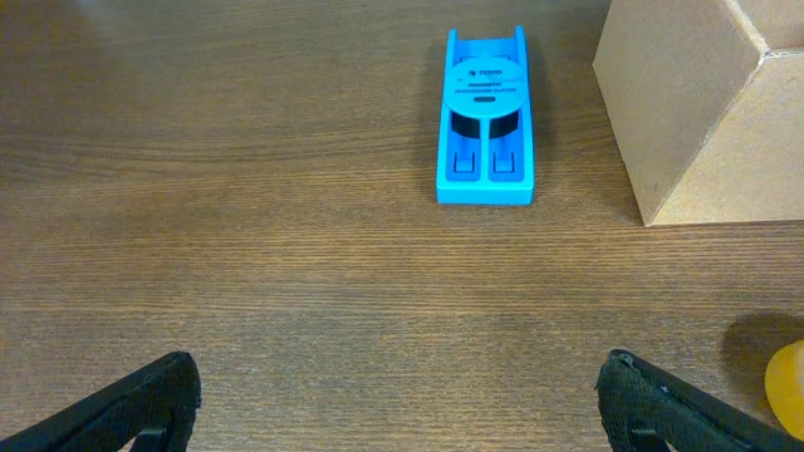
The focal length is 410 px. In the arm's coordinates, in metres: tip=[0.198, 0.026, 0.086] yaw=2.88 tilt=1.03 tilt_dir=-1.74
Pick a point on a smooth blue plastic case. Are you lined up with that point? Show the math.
Smooth blue plastic case: at (486, 156)
Where the gripper would land, going straight down: (433, 424)
Gap right in the picture ≈ 0.036 m
Gap up in the picture ≈ 0.132 m
Picture right, in the arm's axes = (cos(yaw), sin(yaw)) = (cos(2.88), sin(2.88)) = (-0.966, 0.259)
Picture up, in the arm's axes = (-sin(yaw), cos(yaw)) = (-0.259, -0.966)
Move = gap right · picture right + gap up · picture up = 0.036 · (-0.966, 0.259) + 0.132 · (-0.259, -0.966) = (-0.069, -0.118) m
New position = tip + move = (0.198, 0.026) + (-0.069, -0.118) = (0.129, -0.092) m
Distance to move = √((-0.069)² + (-0.118)²) = 0.137 m
Lined up (within 0.02 m)? 0.137 ≥ 0.02, so no
